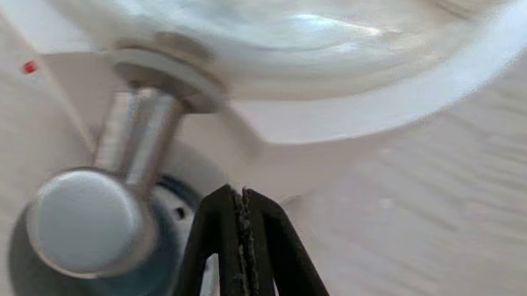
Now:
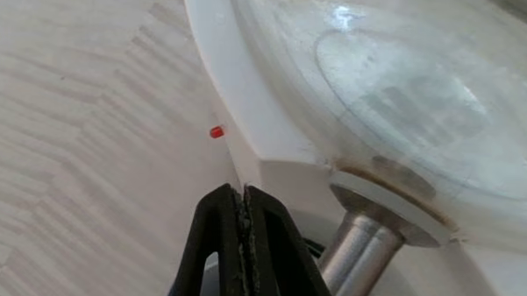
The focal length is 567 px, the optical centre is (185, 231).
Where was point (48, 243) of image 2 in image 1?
out of view
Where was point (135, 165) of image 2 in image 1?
out of view
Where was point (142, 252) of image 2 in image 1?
out of view
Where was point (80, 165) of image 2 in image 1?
out of view
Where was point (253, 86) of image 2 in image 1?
out of view
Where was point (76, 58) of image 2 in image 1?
out of view
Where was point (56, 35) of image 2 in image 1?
out of view
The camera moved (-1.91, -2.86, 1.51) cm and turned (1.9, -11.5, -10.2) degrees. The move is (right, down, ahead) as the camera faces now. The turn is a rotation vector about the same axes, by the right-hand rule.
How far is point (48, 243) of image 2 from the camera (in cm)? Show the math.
Same point in image 1: out of view, so can't triangulate
Depth by eye: about 40.4 cm
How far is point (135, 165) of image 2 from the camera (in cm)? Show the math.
Same point in image 1: out of view, so can't triangulate
Depth by eye: about 40.0 cm
